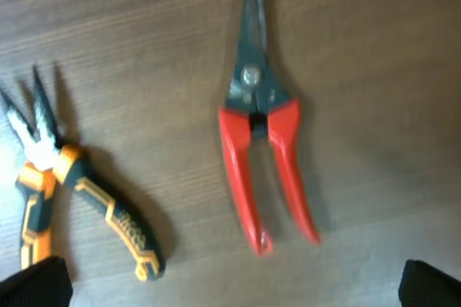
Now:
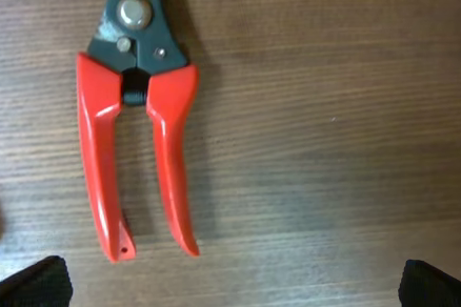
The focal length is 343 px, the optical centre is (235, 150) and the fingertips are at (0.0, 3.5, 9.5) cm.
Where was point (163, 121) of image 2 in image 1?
[281, 144]
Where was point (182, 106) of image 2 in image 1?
[292, 132]
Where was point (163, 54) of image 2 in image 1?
[274, 98]
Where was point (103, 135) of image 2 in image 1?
[242, 162]
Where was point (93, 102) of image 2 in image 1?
[232, 140]
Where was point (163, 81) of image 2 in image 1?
[277, 117]
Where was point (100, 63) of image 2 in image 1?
[234, 113]
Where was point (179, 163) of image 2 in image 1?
[297, 174]
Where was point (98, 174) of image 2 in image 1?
[243, 190]
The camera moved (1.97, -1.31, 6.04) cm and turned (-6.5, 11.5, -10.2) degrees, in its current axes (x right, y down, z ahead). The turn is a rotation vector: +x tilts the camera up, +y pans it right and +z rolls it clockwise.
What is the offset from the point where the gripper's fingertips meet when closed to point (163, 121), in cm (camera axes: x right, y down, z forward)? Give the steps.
In image 1: (281, 144)
Lens distortion: small
Without the rotation = (281, 144) rotated by (6.5, -11.5, 10.2) degrees = (216, 107)
Disparity in x = 216 - 163 = 53 px
Pixels from centre = 216 - 235 = -19 px
Depth = (focal length * move right - pixels from centre * move ahead) / disparity = (343 * 1.97 - (-19) * 6.04) / 53 = (675.71 - (-114.76)) / 53 = 790.47 / 53 = 14.9 cm
Right of the camera = (x - centre x) * depth / focal length = (163 - 235) * 14.9 / 343 = -3.1 cm
Down from the camera = (y - centre y) * depth / focal length = (121 - 150) * 14.9 / 343 = -1.3 cm
Offset = (right, down, depth) - fingertips = (-3.1, -1.3, 14.9) - (0.0, 3.5, 9.5) = (-3.1, -4.8, 5.4) cm
If I closed now, would that point be between the fingertips? no
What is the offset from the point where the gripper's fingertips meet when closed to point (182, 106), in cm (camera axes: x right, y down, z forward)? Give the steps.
In image 1: (292, 132)
Lens distortion: small
Without the rotation = (292, 132) rotated by (6.5, -11.5, 10.2) degrees = (229, 97)
Disparity in x = 229 - 182 = 47 px
Pixels from centre = 229 - 235 = -6 px
Depth = (focal length * move right - pixels from centre * move ahead) / disparity = (343 * 1.97 - (-6) * 6.04) / 47 = (675.71 - (-36.24)) / 47 = 711.95 / 47 = 15.1 cm
Right of the camera = (x - centre x) * depth / focal length = (182 - 235) * 15.1 / 343 = -2.3 cm
Down from the camera = (y - centre y) * depth / focal length = (106 - 150) * 15.1 / 343 = -1.9 cm
Offset = (right, down, depth) - fingertips = (-2.3, -1.9, 15.1) - (0.0, 3.5, 9.5) = (-2.3, -5.4, 5.6) cm
If I closed now, would that point be between the fingertips? no
